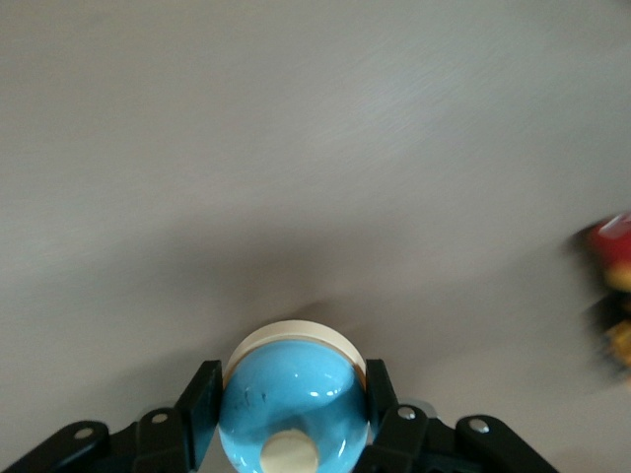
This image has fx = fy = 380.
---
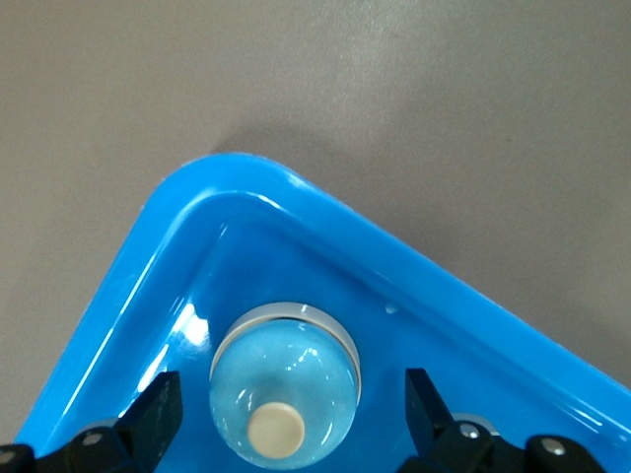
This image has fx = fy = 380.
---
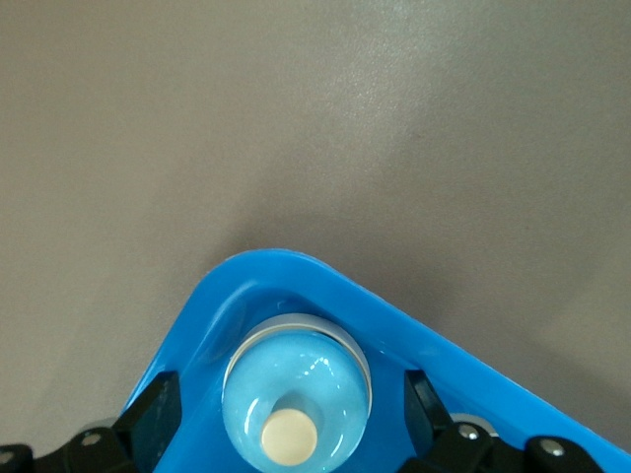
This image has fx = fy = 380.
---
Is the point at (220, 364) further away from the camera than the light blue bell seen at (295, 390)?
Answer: yes
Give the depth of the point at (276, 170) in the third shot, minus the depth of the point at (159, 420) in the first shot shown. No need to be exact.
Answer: 6 centimeters
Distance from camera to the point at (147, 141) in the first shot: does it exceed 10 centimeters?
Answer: yes
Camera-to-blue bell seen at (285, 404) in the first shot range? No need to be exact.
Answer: approximately 13 centimeters
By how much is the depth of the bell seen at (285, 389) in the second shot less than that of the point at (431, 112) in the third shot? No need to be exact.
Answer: 3 centimeters
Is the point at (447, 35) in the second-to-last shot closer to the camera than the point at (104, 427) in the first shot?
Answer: no
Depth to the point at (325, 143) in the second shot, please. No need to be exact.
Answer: approximately 16 centimeters
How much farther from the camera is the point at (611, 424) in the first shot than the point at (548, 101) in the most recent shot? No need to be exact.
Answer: 3 centimeters
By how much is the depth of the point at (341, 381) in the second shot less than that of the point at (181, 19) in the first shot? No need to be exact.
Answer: 2 centimeters
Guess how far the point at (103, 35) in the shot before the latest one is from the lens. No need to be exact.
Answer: approximately 15 centimeters
